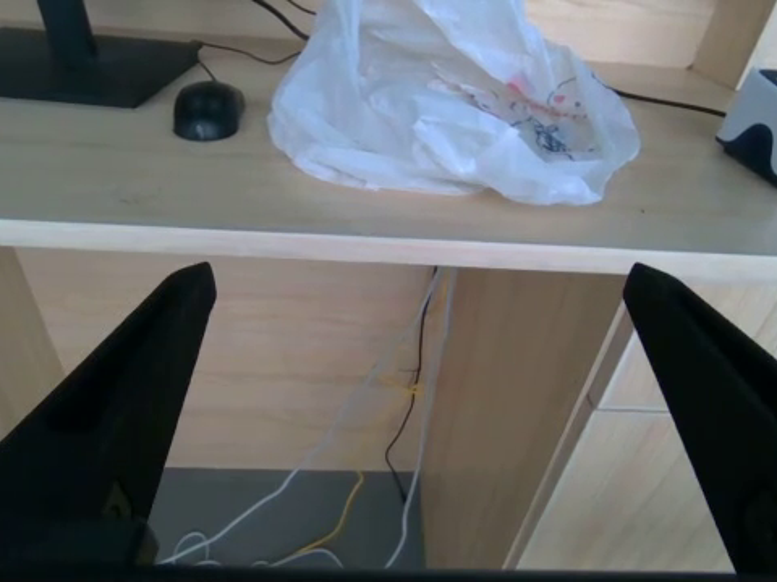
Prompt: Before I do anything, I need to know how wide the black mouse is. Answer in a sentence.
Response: From the image, the width of the black mouse is estimated at 5.3cm.

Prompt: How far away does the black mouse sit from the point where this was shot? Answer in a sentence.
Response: Looking through the camera, the black mouse is about 41.4cm away.

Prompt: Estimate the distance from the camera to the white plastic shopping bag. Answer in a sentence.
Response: The depth of the white plastic shopping bag is 30.4cm.

